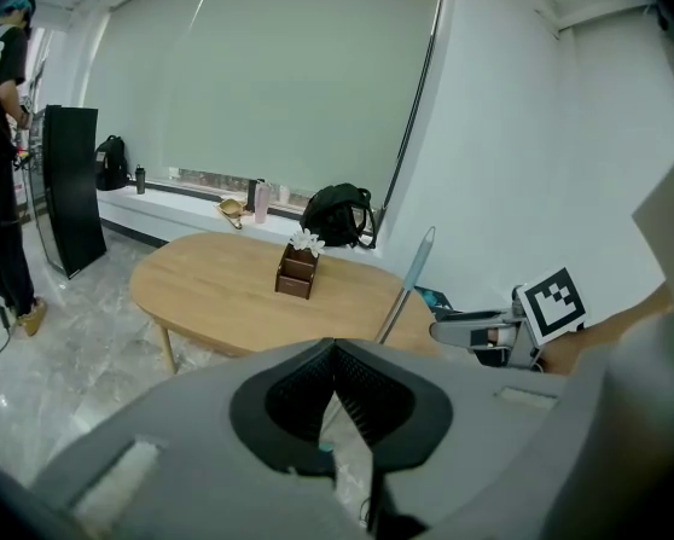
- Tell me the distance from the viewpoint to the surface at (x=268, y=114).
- Around 82.3 cm.
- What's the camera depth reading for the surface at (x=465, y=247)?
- Looks like 102.7 cm.
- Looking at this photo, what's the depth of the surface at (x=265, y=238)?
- Somewhere near 101.1 cm.
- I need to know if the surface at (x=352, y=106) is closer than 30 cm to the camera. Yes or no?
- no
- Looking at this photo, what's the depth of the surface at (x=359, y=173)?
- I'd say 103.3 cm.
